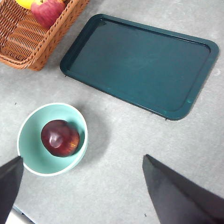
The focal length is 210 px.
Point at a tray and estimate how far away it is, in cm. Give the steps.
Location: (143, 65)
Edges: (79, 33), (203, 86)
Size in the image = sqrt((203 - 79)^2 + (86 - 33)^2) = 135 px
Real size: about 27.0 cm
Depth = focal length * real size / size in the image = 210 * 27.0 / 135 = 42.0 cm
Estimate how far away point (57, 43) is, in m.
0.483
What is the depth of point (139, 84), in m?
0.383
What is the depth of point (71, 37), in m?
0.481
